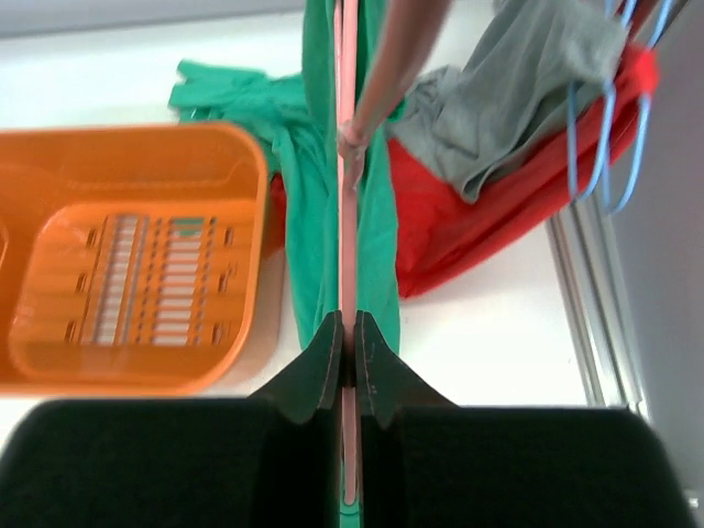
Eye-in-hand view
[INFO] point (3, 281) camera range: 54 cm.
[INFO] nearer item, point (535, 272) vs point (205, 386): Point (205, 386).
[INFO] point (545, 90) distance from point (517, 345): 30 cm.
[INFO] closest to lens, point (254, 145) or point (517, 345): Point (254, 145).
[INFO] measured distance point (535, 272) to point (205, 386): 40 cm.
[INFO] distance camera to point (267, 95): 63 cm.
